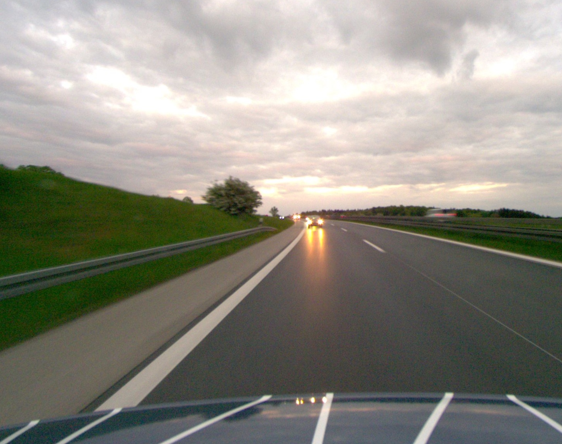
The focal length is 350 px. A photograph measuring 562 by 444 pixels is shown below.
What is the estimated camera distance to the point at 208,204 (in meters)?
38.0

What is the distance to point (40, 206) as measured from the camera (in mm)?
14857

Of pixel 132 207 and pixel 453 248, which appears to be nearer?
pixel 453 248

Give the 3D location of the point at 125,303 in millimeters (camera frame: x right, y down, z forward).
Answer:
(-2881, 1555, 7327)

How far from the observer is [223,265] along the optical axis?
12208mm

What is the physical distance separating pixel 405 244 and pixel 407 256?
4.65 m

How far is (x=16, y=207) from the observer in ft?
45.4

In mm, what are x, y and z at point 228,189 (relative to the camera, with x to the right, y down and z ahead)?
(-5269, -3487, 39318)

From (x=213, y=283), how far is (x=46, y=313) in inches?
138

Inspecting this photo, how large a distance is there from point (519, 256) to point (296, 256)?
7919 mm

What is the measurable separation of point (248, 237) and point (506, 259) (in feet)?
48.1

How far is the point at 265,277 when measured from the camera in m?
9.64

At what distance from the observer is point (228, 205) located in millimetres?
38882

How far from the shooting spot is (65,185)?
19533 mm

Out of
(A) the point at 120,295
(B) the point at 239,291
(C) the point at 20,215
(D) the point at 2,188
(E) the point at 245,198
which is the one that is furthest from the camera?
(E) the point at 245,198

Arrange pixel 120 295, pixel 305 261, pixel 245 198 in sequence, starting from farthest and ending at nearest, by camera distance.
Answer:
1. pixel 245 198
2. pixel 305 261
3. pixel 120 295

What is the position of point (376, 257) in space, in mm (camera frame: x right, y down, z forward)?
(3617, 1288, 12604)

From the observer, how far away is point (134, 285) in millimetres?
8104

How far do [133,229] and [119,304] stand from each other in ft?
36.2

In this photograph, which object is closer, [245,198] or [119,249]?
[119,249]

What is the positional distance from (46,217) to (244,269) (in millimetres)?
7837

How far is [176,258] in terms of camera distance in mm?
10671

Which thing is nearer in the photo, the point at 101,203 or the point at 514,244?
the point at 514,244
